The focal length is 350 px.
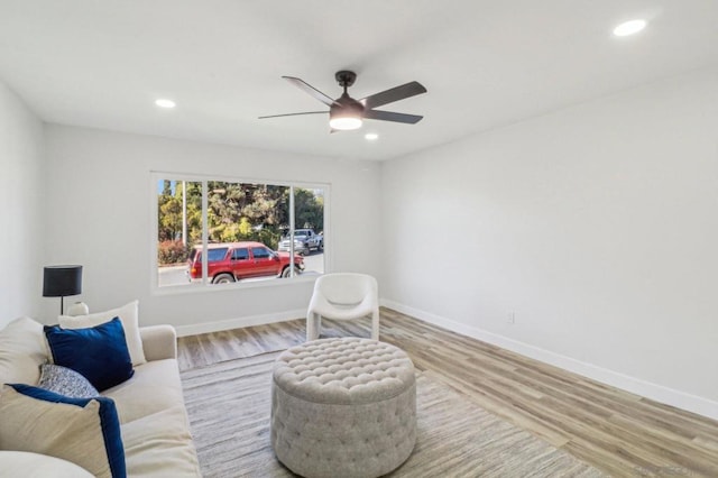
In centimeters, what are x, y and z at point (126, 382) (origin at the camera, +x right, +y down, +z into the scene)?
(-138, 85, 206)

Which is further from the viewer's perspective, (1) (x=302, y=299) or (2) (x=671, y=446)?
(1) (x=302, y=299)

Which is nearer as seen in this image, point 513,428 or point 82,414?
point 82,414

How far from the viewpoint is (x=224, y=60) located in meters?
2.42

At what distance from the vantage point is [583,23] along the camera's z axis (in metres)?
2.00

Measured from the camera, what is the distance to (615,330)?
10.1ft

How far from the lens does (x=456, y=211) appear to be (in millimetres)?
4652

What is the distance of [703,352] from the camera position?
2596 mm

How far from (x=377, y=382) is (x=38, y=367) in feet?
5.58

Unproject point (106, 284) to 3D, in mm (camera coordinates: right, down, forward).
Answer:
(-2948, 529, 4051)

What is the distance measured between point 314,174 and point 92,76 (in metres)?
3.07

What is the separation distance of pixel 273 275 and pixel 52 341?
11.1 feet

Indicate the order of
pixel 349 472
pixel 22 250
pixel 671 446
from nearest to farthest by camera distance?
pixel 349 472, pixel 671 446, pixel 22 250

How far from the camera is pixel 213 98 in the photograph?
10.1ft

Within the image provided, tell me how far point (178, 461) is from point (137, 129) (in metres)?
3.88

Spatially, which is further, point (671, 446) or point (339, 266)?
point (339, 266)

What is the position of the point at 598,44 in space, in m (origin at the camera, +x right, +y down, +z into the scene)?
(1.53, -1.24, 2.22)

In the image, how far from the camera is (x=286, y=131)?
13.5ft

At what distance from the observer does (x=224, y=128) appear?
156 inches

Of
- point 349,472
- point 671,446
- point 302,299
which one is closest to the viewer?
point 349,472

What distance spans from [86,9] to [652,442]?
4251mm

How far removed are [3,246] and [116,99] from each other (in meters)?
1.50

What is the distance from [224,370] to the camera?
340cm
